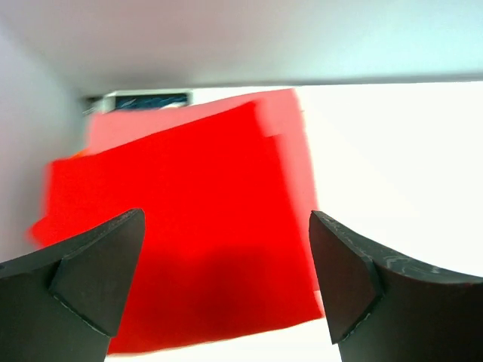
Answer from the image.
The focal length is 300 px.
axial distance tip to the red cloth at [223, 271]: 30 mm
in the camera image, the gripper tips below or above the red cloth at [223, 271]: above
